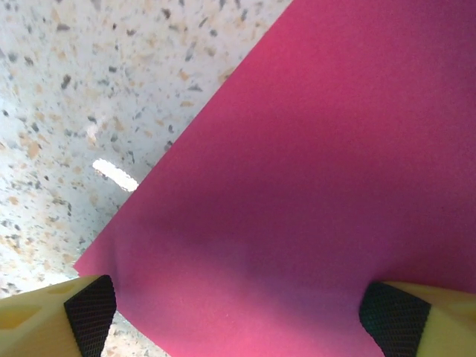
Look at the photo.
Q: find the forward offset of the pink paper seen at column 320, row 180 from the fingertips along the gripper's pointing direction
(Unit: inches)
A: Looks like 0.2 inches.
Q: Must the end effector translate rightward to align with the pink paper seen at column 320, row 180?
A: Yes.
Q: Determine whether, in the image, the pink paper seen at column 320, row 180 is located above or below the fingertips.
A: The pink paper seen at column 320, row 180 appears above the fingertips in the image.
